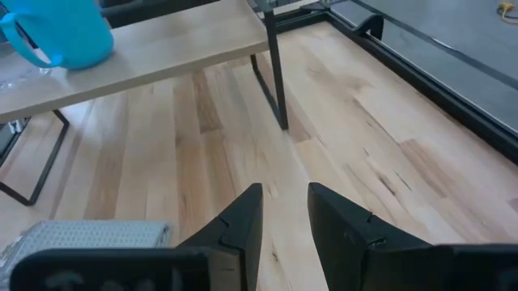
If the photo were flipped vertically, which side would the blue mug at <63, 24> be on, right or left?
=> left
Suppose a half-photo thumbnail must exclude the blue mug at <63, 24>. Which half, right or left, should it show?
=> right
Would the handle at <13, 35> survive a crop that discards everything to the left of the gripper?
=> no
